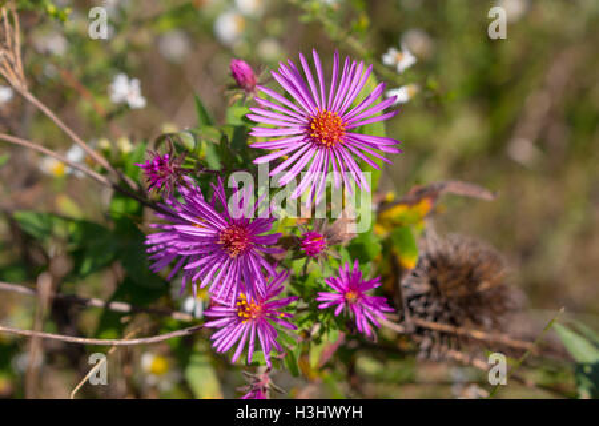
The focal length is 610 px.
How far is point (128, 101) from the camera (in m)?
0.22
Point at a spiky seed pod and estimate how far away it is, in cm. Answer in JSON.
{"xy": [458, 292], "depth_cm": 20.3}
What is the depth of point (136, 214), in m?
0.19
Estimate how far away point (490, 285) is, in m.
0.21
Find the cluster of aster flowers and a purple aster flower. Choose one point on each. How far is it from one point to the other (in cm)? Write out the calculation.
Cluster of aster flowers: at (250, 240), depth ≈ 15.6 cm
Purple aster flower: at (321, 124), depth ≈ 16.3 cm
Gap across the image ≈ 3.5 cm
Depth gap = 16.3 - 15.6 = 0.7 cm
Distance = sqrt(gap across the image^2 + depth gap^2) = sqrt(3.5^2 + 0.7^2) = 3.6 cm
